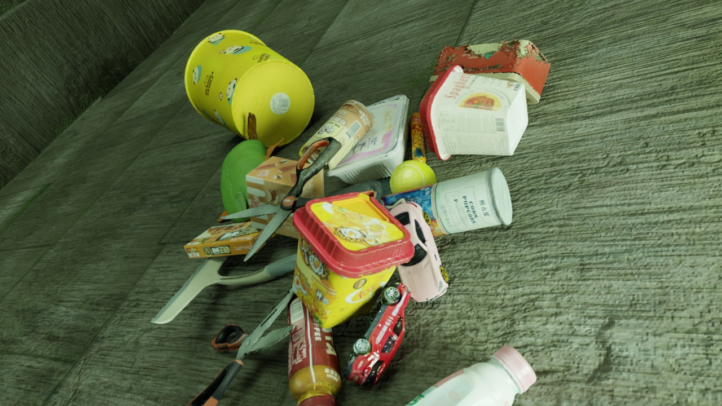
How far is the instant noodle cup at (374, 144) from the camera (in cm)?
87.1
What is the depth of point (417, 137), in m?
0.841
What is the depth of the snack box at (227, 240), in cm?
85.5
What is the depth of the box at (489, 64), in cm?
81.2
